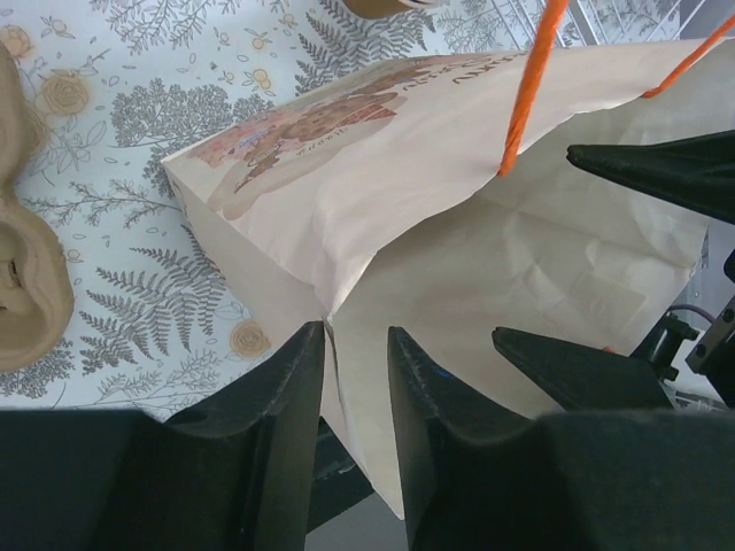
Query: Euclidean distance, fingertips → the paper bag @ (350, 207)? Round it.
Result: 4 centimeters.
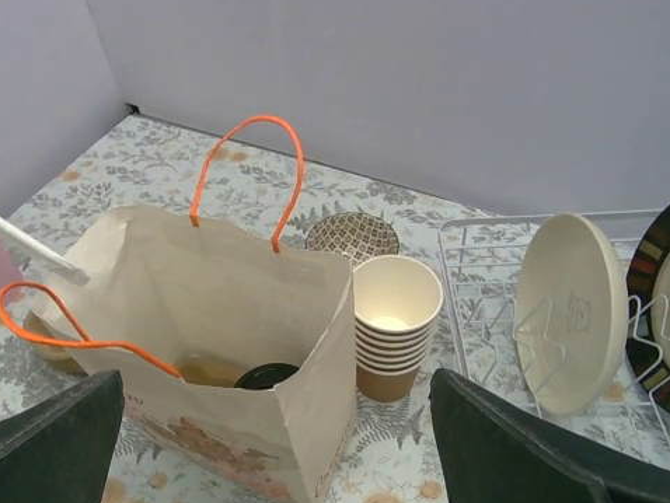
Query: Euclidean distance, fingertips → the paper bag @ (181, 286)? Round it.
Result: 39 centimeters.
